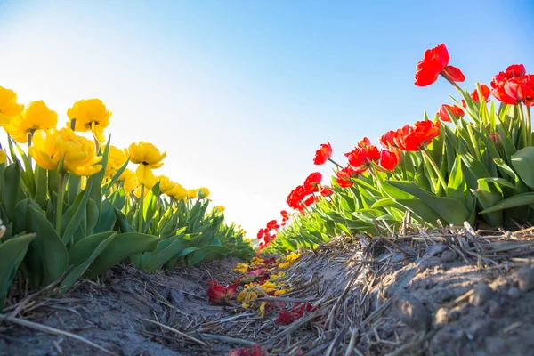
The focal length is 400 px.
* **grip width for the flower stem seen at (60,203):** 0.8 cm.
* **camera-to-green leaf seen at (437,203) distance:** 66.7 cm.
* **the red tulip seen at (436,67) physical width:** 8.1 cm.
